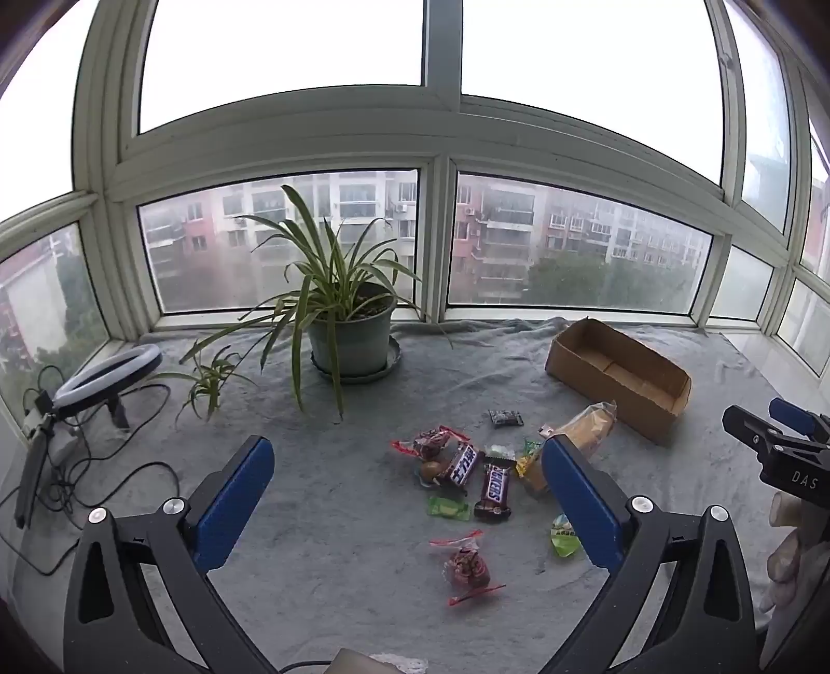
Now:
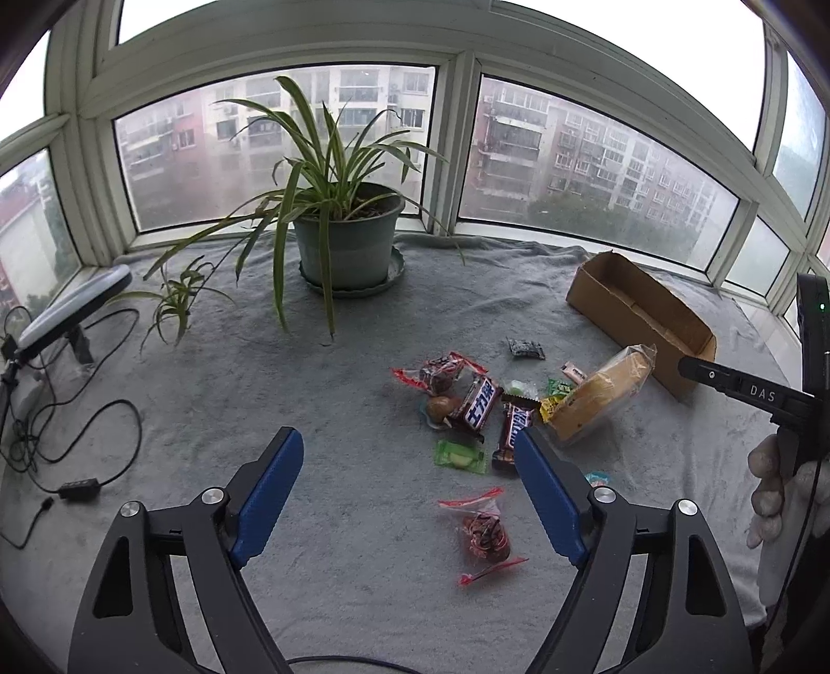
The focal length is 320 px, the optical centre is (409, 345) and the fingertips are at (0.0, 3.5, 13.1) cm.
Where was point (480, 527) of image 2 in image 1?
[462, 559]
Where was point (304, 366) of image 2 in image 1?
[319, 440]
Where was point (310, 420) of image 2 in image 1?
[326, 482]
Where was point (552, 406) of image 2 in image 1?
[527, 463]
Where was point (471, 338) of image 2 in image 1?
[458, 412]
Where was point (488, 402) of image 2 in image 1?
[470, 464]
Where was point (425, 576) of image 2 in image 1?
[421, 600]
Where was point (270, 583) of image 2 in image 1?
[292, 607]
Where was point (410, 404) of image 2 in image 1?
[407, 469]
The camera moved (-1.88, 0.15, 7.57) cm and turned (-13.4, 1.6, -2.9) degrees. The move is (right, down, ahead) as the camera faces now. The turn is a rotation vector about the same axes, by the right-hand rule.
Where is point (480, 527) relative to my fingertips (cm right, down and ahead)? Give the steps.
Same point in image 1: (462, 559)
Lens distortion: too large to triangulate
Depth: about 19.9 cm
Right of the camera: about 5.1 cm
Down from the camera: about 13.1 cm
From the fingertips = (right, down, depth) - fingertips = (5.1, 13.1, 19.9) - (0.0, 3.5, 13.1) = (5.1, 9.6, 6.8) cm
Between the fingers? no
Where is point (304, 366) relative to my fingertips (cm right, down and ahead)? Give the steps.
Same point in image 1: (319, 440)
Lens distortion: small
With the camera's turn undone = (319, 440) rotated by (13.4, -1.6, 2.9) degrees = (310, 358)
Disparity in y = 358 - 366 = -8 px, too small to triangulate
Depth: about 32.3 cm
Right of the camera: about -11.1 cm
Down from the camera: about 2.3 cm
From the fingertips = (right, down, depth) - fingertips = (-11.1, 2.3, 32.3) - (0.0, 3.5, 13.1) = (-11.1, -1.2, 19.2) cm
Between the fingers? no
